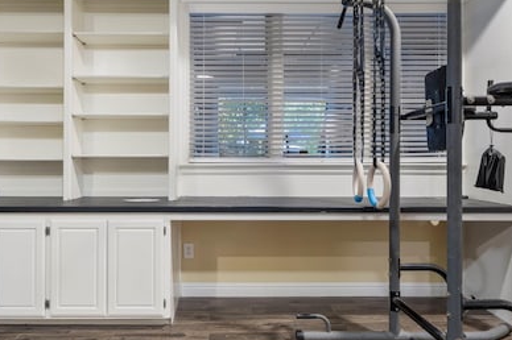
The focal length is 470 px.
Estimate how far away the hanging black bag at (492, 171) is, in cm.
279.5
